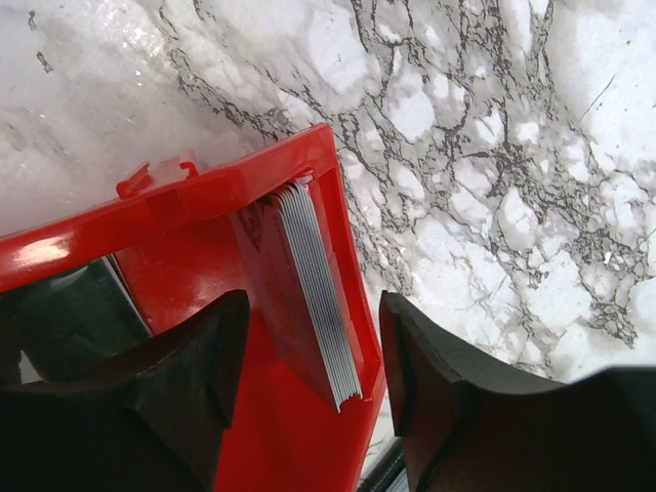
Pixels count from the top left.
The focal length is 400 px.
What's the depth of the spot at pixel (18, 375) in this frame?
Approx. 0.160 m

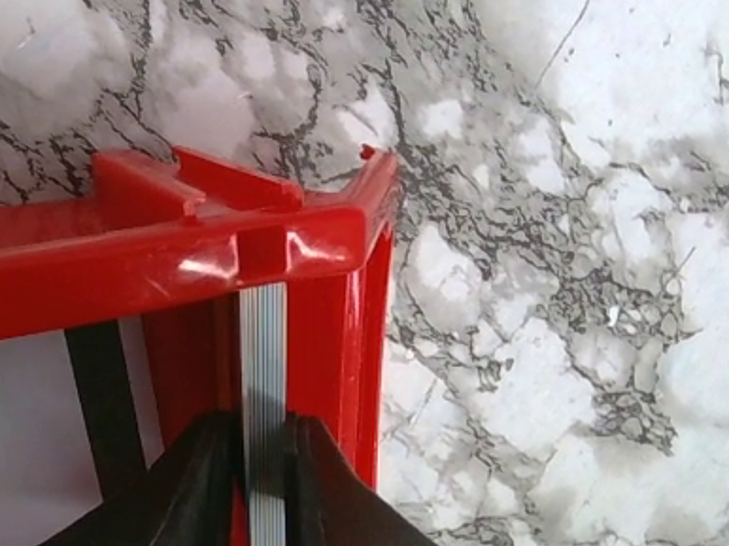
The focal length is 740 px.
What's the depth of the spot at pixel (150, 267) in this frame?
Approx. 0.098 m

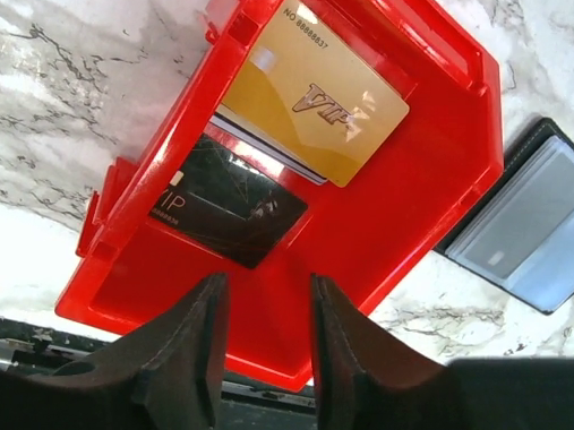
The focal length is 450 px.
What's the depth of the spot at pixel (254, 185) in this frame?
Approx. 0.242 m

